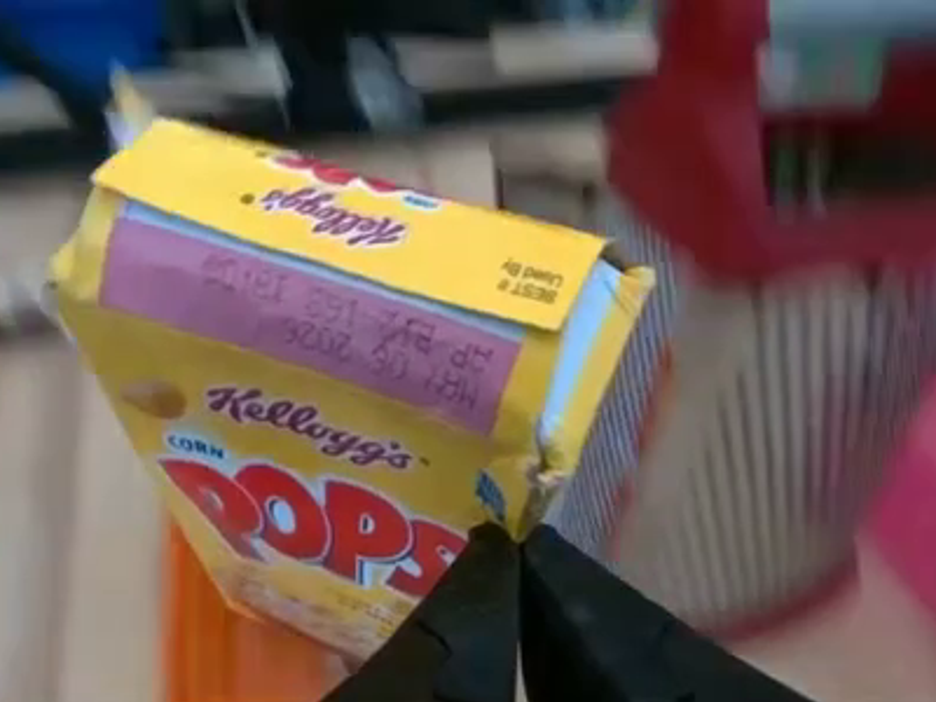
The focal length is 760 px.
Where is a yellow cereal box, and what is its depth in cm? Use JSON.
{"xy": [352, 335], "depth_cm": 10.2}
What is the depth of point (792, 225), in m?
0.19
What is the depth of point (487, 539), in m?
0.10
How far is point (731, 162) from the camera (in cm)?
18.2
